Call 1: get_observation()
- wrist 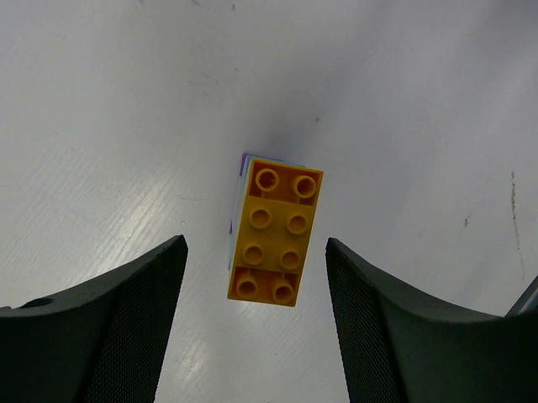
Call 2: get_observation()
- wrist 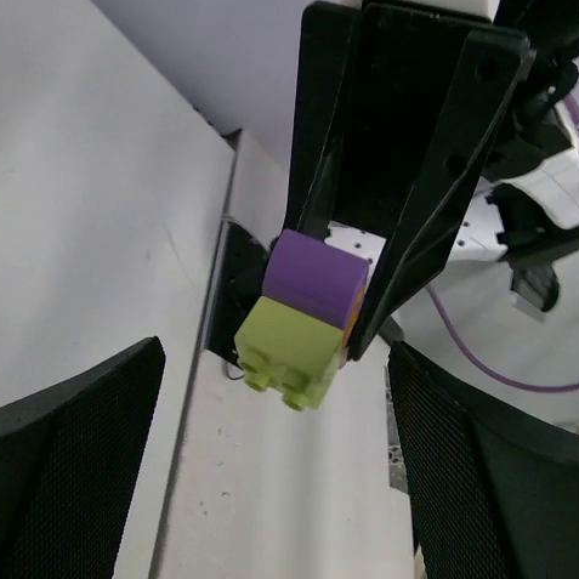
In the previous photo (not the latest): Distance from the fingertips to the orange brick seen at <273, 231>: 14 mm.
